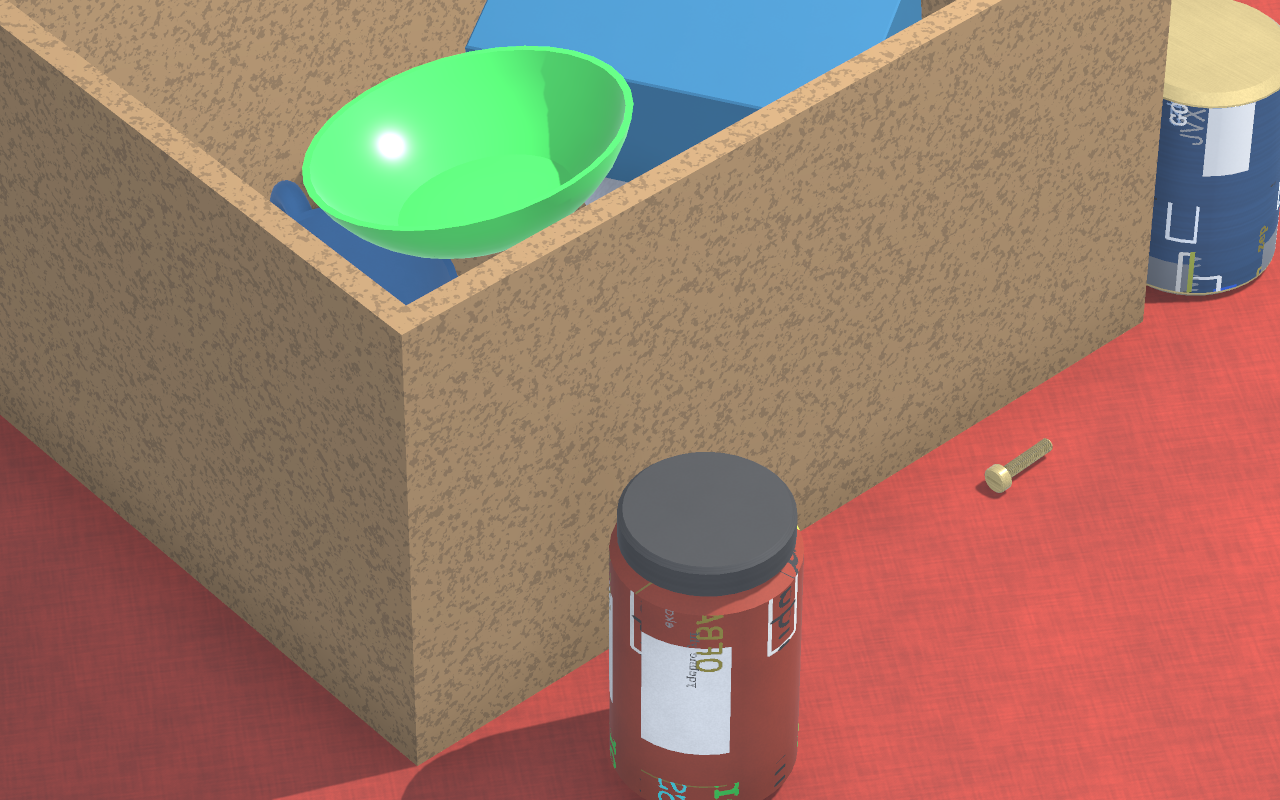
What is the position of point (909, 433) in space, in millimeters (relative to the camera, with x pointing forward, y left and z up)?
(2119, -110, -14)

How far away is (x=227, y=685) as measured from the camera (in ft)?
6.672

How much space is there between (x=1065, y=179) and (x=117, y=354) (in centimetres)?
39.0

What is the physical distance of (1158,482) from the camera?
6.968ft

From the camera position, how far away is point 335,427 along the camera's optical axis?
1.926m

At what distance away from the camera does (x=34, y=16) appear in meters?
2.069

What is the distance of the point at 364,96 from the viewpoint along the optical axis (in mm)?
2043

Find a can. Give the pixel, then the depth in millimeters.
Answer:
[1217, 150], 2155 millimeters

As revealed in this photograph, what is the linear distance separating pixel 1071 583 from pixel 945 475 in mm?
80

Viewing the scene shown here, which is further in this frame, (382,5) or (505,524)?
(382,5)

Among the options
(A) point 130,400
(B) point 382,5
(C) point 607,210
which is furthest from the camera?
(B) point 382,5

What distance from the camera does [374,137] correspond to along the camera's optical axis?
204.2 cm

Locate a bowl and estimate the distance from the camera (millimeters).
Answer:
[470,150], 2048 millimeters

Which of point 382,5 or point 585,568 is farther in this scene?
point 382,5

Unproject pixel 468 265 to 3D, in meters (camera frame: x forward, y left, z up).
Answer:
(2.221, 0.074, 0.058)

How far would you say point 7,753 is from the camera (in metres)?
2.005

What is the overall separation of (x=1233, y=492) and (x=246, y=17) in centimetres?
45.4

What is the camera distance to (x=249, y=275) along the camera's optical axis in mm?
1925

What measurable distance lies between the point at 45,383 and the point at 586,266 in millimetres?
299
